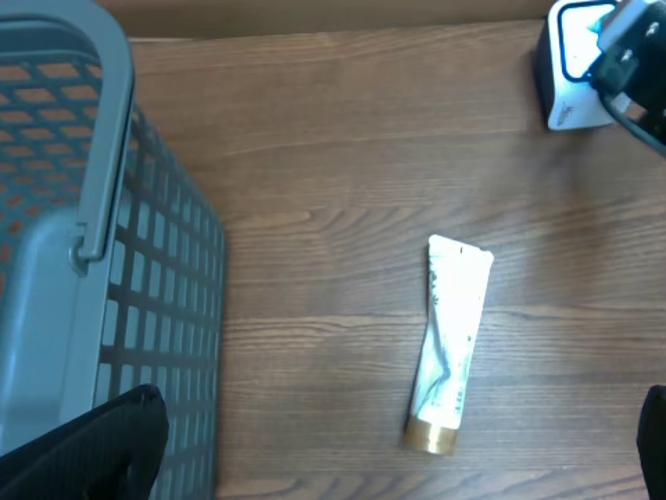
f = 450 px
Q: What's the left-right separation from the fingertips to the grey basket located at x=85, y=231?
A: Left: 6 inches
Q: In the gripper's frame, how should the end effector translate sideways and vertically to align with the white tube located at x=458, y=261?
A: Right: 3 inches, down: 6 inches
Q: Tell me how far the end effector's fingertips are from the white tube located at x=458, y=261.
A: 15 inches
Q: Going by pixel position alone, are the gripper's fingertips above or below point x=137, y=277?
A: Below
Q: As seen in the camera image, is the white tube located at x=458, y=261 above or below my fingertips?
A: Above
